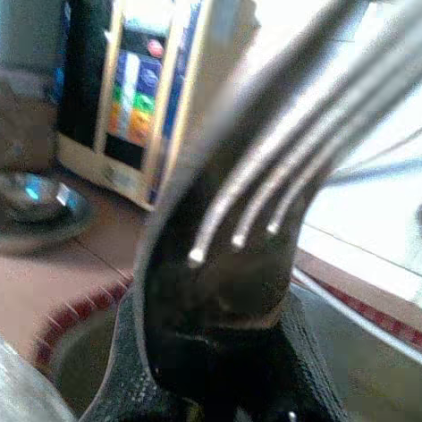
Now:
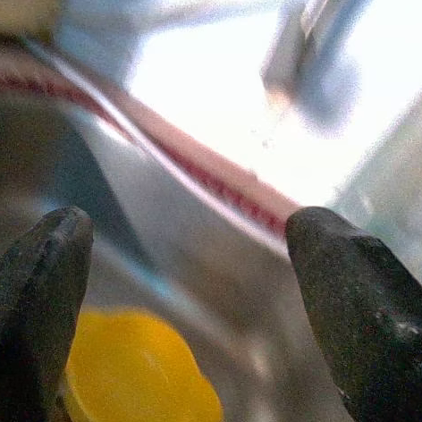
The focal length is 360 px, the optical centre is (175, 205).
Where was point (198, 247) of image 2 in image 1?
[384, 383]
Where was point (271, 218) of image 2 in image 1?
out of view
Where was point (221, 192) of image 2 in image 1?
[399, 332]
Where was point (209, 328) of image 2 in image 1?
out of view
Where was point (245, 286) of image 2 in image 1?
out of view
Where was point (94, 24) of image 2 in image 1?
hidden
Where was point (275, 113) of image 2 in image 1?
out of view
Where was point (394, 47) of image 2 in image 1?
out of view
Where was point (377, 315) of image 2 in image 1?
on the gripper
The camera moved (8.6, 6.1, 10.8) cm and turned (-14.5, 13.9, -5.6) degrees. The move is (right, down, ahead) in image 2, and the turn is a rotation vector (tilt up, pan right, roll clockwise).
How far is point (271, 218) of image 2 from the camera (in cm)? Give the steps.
Match in image 1: out of view, so can't triangulate
Depth ≈ 34.8 cm
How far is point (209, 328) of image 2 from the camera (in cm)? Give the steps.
Match in image 1: out of view, so can't triangulate
Depth ≈ 37.8 cm
